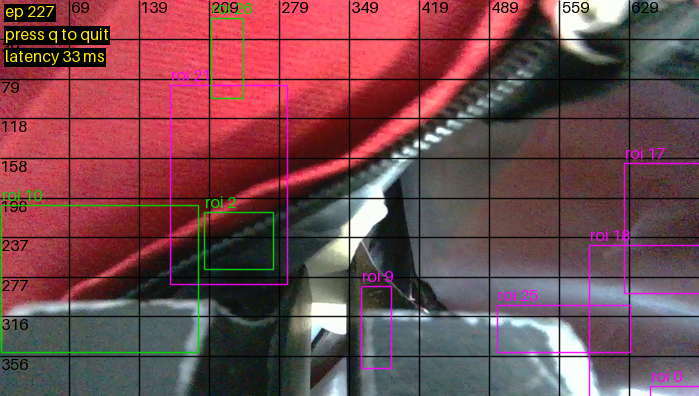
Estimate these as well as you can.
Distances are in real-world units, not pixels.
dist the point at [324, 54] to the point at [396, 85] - 0.6 in.
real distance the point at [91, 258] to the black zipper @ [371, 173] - 2.6 in.
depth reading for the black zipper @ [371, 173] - 2.7 in.
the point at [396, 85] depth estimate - 2.6 in.
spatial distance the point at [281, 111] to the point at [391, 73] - 0.9 in.
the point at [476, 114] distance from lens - 2.4 in.
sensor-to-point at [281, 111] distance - 2.7 in.
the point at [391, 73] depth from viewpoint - 2.5 in.
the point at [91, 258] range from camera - 3.2 in.
